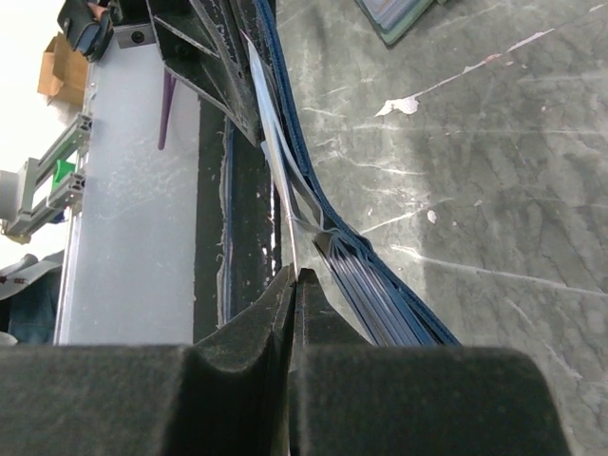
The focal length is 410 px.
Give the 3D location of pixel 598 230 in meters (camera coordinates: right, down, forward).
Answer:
(0.136, 0.001, 0.186)

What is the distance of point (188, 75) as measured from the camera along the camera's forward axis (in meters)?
0.194

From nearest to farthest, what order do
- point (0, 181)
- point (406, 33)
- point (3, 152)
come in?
1. point (406, 33)
2. point (0, 181)
3. point (3, 152)

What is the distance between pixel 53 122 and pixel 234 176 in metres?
2.624

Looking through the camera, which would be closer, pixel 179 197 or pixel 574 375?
pixel 574 375

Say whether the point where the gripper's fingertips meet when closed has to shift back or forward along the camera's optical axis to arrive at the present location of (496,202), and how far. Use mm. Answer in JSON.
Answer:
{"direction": "forward", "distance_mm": 72}

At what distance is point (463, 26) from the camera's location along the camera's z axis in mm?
255

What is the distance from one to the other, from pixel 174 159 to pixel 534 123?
40.1 centimetres

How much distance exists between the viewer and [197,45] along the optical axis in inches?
6.90

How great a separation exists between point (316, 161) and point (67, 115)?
9.012 ft

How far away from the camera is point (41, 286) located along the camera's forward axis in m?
1.016

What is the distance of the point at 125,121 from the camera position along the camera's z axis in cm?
65.1

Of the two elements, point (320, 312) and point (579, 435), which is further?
point (579, 435)

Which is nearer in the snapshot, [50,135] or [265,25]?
[265,25]

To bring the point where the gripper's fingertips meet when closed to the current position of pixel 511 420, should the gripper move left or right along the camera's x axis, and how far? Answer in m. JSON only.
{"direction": "right", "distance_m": 0.017}

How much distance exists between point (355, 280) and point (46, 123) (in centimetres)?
289.6

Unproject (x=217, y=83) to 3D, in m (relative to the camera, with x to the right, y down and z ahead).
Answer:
(-0.039, -0.064, 0.184)

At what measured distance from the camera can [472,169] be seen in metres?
0.234

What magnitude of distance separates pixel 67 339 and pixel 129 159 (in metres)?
0.307

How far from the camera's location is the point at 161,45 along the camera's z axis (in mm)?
193

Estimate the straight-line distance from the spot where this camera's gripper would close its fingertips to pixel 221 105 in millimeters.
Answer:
84

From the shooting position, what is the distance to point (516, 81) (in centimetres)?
22.5

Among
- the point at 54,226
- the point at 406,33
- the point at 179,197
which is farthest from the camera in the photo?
the point at 54,226

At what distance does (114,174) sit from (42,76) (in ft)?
7.861

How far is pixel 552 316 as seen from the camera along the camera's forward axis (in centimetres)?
19.3

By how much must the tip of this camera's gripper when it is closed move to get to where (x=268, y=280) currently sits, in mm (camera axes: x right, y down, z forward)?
(-27, 25, 192)

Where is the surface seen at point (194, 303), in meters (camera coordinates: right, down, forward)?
(-0.108, 0.074, 0.407)
